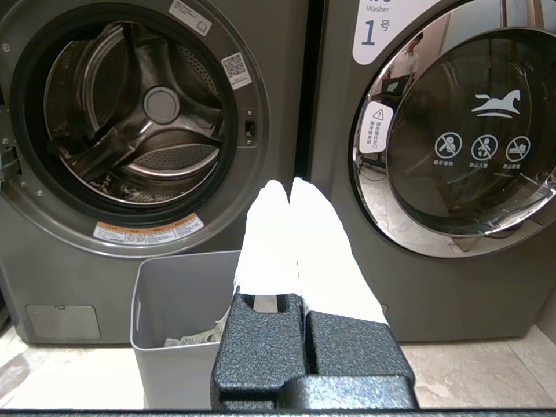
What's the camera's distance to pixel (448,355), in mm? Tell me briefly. The camera is separated from pixel (448,355) by 1002 mm.
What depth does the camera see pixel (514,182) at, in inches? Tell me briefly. Measured from the camera, pixel (514,182) is 33 in away.
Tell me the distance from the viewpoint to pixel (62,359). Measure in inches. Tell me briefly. Measured from the camera, pixel (62,359) is 35 in away.
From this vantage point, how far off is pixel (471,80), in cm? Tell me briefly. Along the camera's viewing axis, pixel (471,80) is 72 cm out.
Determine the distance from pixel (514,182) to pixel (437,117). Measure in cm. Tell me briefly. The distance of pixel (514,182) from pixel (437,117) is about 26 cm.
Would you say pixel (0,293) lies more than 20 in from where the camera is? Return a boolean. true
